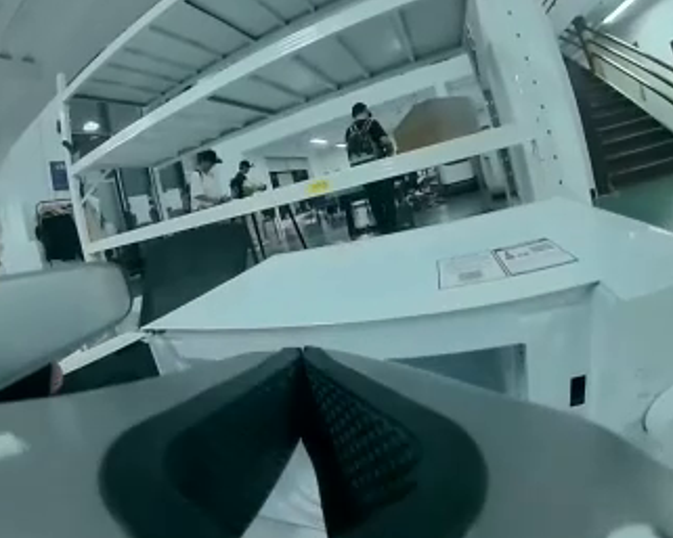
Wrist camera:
Report the depth value at the spot at (22, 241). Report lengths in cm. No need to be exact.
Answer: 295cm
Report the depth value at the spot at (342, 256). Report lengths in cm. No need to be exact.
Answer: 39cm
Report the depth value at the spot at (512, 262). Report lengths in cm. No need to be exact.
Answer: 22cm
Report the depth value at the spot at (93, 325). Report lengths in cm. No need to be exact.
Answer: 9cm
Report the depth value at the spot at (26, 241). Report lengths in cm. No need to be exact.
Answer: 300cm
